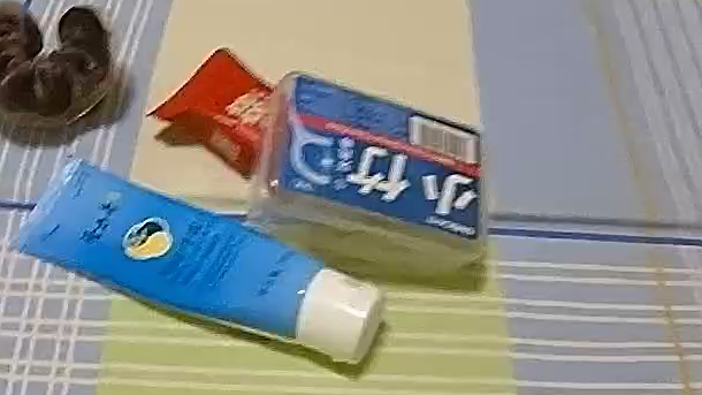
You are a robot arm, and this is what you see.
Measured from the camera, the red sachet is 33.2 centimeters away.
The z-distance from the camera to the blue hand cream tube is 30.1 centimeters.
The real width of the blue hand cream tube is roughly 3.9 centimeters.
